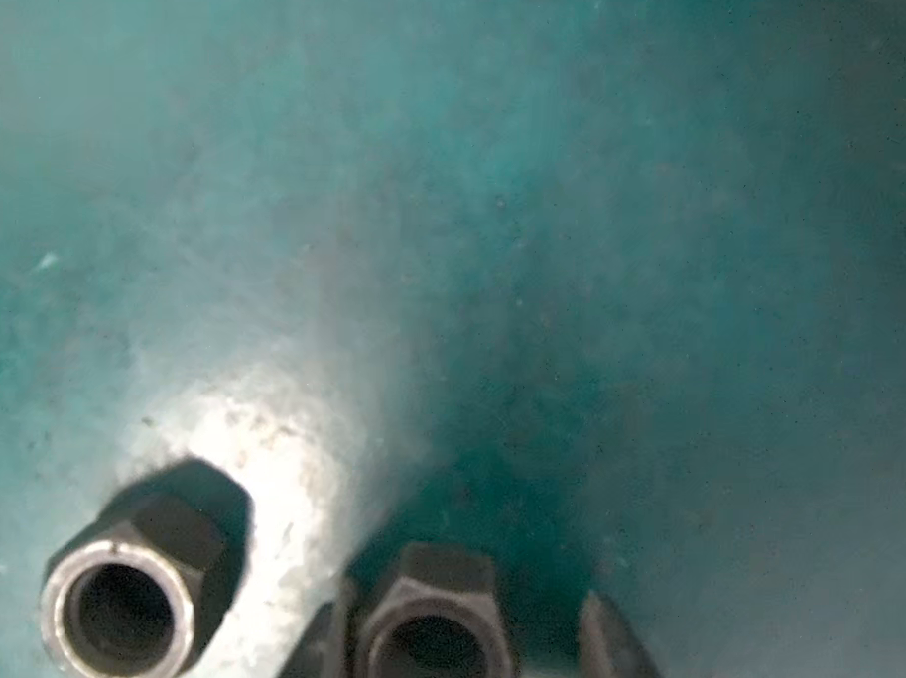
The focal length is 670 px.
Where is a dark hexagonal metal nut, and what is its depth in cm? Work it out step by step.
Location: (137, 591)
Endpoints: (76, 537), (200, 655)
Size in the image = √((200 - 76)² + (655 - 537)²) = 171 px
Real size ≈ 2.2 cm
Depth = focal length × real size / size in the image = 670 × 2.2 / 171 = 8.6 cm
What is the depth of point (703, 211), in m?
0.093
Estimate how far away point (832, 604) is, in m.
0.097
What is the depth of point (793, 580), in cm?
9.7
